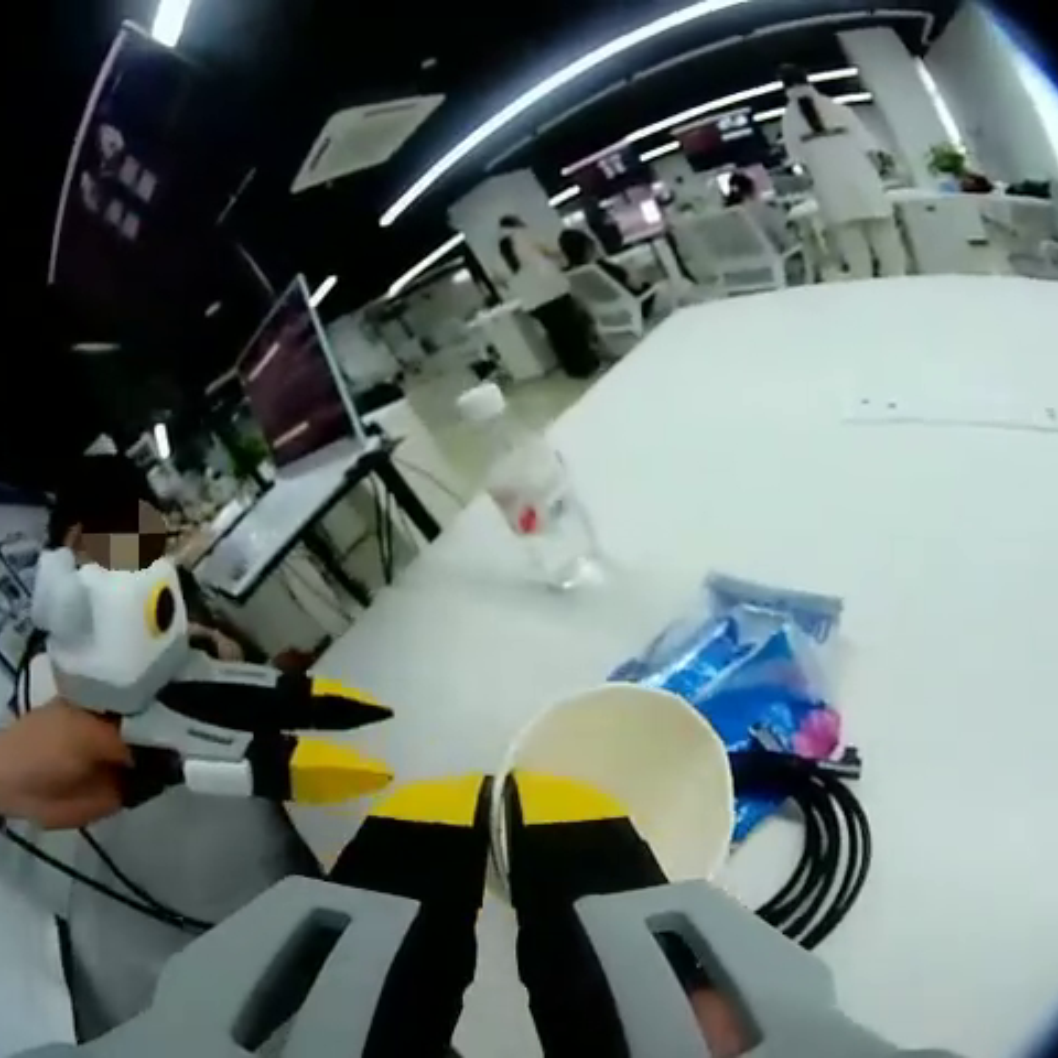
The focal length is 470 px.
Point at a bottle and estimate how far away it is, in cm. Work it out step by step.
Location: (525, 483)
Endpoints: (497, 503), (561, 463)
Size in the image = sqrt((561 - 497)^2 + (503 - 463)^2) = 75 px
Real size ≈ 5.7 cm
Distance from the camera = focal length * real size / size in the image = 470 * 5.7 / 75 = 35.7 cm
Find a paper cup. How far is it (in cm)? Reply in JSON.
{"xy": [629, 739], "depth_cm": 12.0}
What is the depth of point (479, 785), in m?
0.09
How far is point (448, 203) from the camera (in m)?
3.80
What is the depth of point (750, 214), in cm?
170.2
